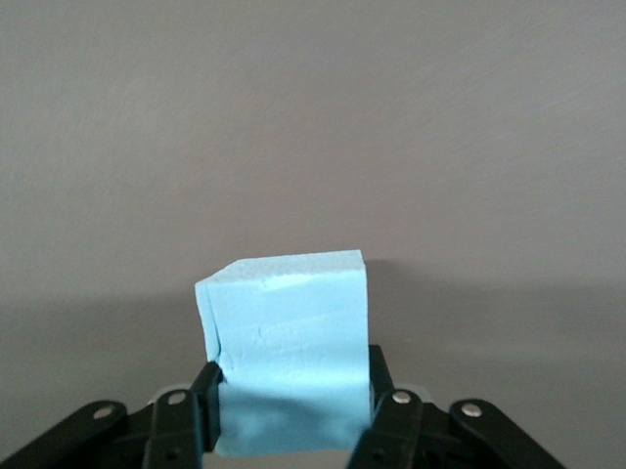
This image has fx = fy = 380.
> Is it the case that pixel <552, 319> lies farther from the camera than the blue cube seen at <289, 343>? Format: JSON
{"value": true}
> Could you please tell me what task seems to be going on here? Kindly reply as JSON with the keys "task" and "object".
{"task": "gripping or holding an object", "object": "light blue block"}
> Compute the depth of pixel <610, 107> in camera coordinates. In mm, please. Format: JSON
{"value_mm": 204}
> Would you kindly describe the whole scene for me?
A light blue block with a slightly rough surface is positioned between two black jaws that reach in from the bottom of the photo. Silver-coloured screws or bolts are visible on the jaws. The background is a plain grey surface, with a darker shaded area across its lower part.
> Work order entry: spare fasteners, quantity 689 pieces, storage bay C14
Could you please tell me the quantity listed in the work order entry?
689 pieces
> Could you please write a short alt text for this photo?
A light blue block sits between two black gripper fingers against a plain grey background.
